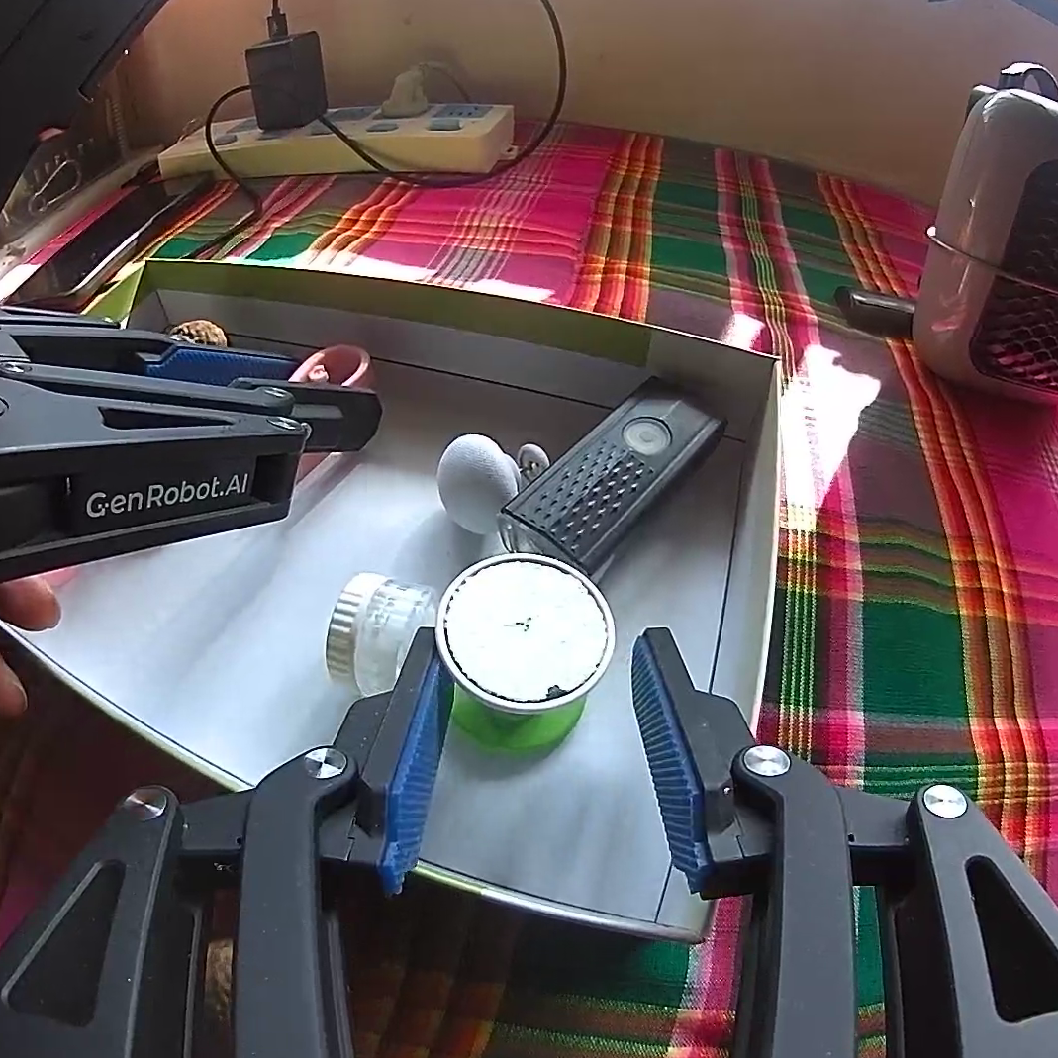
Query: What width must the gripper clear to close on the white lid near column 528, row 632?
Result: roughly 3.4 cm
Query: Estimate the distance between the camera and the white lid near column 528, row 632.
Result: roughly 11.2 cm
